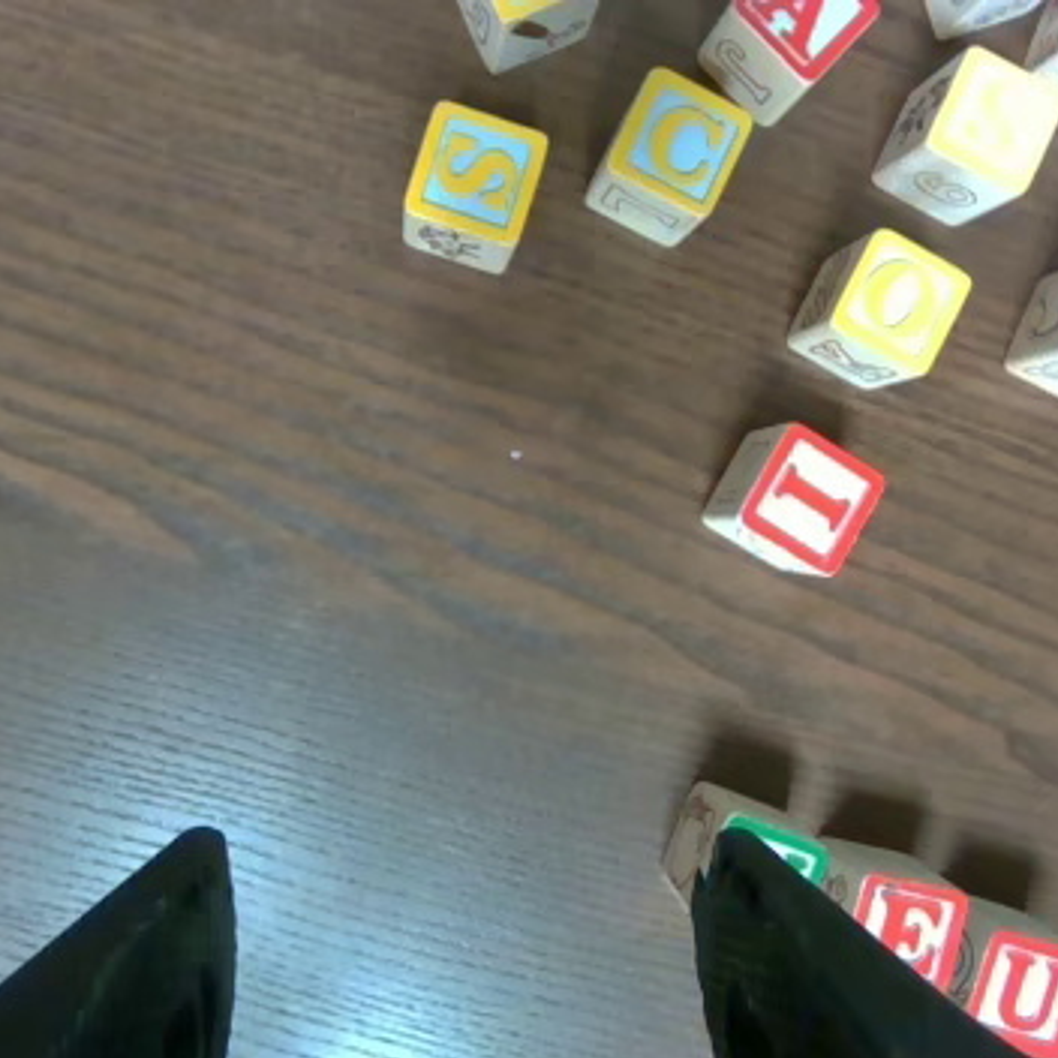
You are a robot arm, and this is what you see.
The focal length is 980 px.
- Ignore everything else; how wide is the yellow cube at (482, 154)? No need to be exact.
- ~30 millimetres
